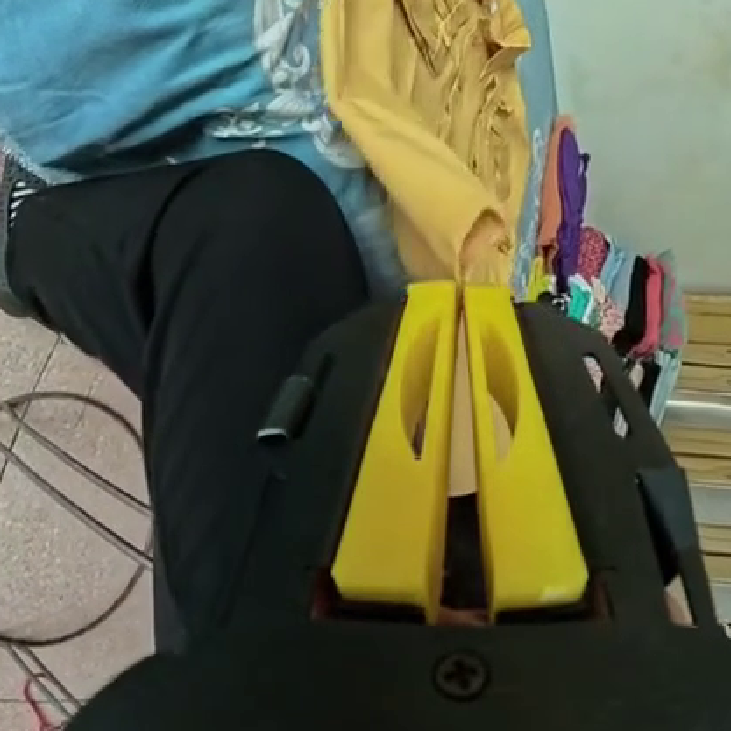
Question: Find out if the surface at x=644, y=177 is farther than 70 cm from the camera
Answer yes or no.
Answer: yes

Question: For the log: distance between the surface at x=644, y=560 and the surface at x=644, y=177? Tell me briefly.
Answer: roughly 190.3 cm

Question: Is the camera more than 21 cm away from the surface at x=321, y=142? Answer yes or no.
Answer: yes

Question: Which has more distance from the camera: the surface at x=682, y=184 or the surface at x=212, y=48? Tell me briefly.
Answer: That's the surface at x=682, y=184.

